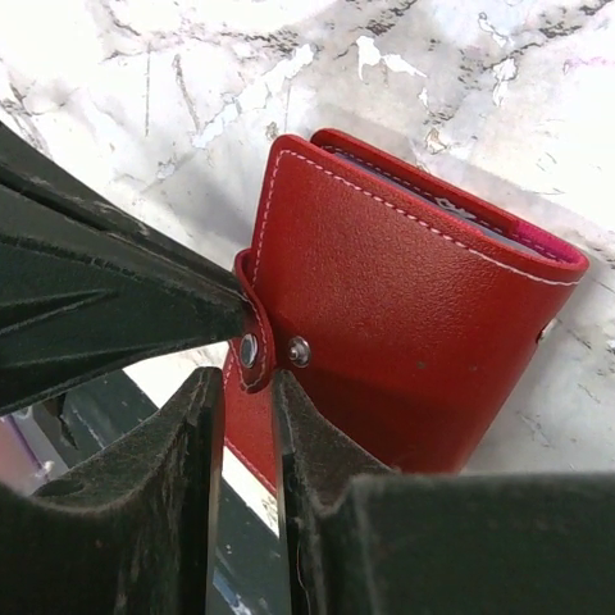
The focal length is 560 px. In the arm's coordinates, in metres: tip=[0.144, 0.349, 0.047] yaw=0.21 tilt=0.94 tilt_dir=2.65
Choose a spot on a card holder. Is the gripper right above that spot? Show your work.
Card holder: at (408, 285)
Where the gripper would land: (265, 373)
Gap right in the picture ~ 0.038 m
Gap up in the picture ~ 0.032 m
Picture right, in the arm's axes = (cos(yaw), sin(yaw)) = (cos(0.21), sin(0.21)) = (0.978, 0.208)
Picture up, in the arm's axes = (-sin(yaw), cos(yaw)) = (-0.208, 0.978)
Move = gap right * picture right + gap up * picture up = 0.038 * (0.978, 0.208) + 0.032 * (-0.208, 0.978) = (0.031, 0.039) m
Target = tip + move = (0.144, 0.349) + (0.031, 0.039) = (0.175, 0.388) m
Length of the move = sqrt(0.031**2 + 0.039**2) = 0.050 m
Lined up (within 0.02 m)? 0.050 >= 0.02, so no
